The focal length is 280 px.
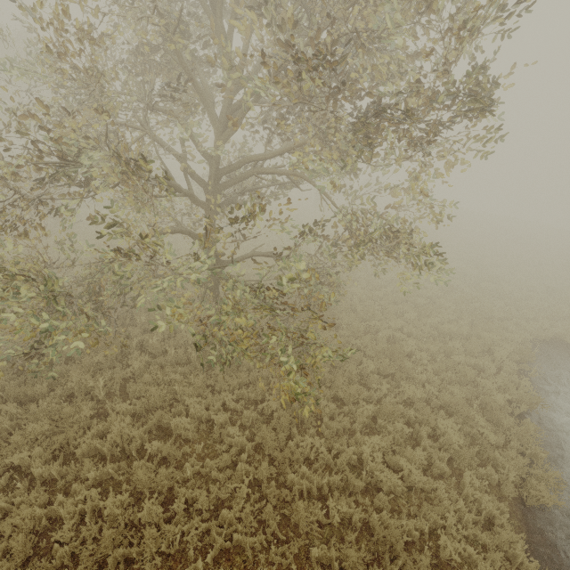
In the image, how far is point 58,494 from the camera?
525cm

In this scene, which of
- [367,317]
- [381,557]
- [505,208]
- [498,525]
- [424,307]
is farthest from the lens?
[505,208]

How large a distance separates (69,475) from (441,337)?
1229cm

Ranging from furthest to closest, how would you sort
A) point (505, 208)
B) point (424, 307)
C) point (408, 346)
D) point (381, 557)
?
point (505, 208), point (424, 307), point (408, 346), point (381, 557)

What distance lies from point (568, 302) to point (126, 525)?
21865 millimetres

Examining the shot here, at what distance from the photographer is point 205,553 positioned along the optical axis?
16.4 ft

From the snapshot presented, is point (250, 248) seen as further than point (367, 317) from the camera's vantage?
Yes

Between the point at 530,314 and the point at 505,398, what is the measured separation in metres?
7.69

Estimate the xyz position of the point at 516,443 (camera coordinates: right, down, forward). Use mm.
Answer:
(6066, 4173, 7480)

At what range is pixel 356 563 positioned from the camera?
15.6 ft

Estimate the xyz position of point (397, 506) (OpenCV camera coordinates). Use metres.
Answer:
(2.39, 4.70, 6.05)

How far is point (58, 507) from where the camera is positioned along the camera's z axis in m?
5.06

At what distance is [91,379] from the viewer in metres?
7.42

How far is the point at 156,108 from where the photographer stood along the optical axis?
732cm

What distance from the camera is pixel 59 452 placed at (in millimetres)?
6168

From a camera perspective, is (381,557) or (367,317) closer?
(381,557)

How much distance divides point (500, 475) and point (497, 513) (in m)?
1.04

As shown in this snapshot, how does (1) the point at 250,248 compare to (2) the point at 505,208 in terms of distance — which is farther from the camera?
(2) the point at 505,208

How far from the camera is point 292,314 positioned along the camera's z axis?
19.1 ft

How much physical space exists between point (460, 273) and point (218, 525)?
17702 millimetres

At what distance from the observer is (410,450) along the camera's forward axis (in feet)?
21.5

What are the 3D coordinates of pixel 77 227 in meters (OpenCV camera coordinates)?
(-12.37, -3.43, 17.03)
